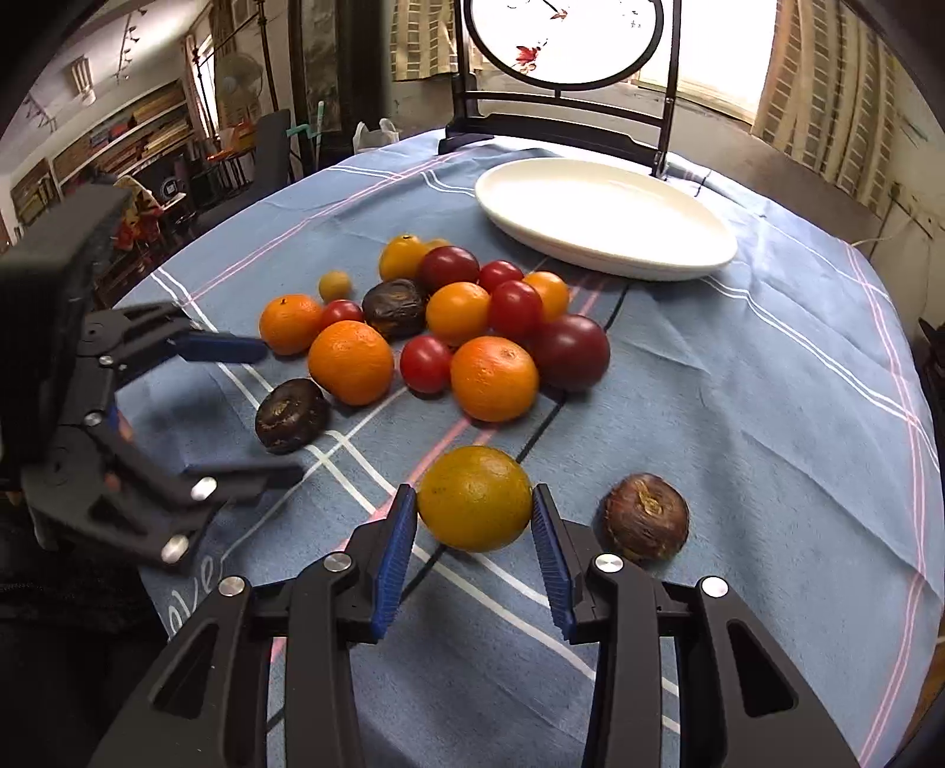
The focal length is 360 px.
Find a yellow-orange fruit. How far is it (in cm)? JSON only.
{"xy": [475, 498], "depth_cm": 10.6}
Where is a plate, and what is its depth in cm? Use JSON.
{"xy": [602, 215], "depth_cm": 31.9}
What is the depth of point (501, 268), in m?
0.23
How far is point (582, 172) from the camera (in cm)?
36.0
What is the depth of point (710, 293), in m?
0.25
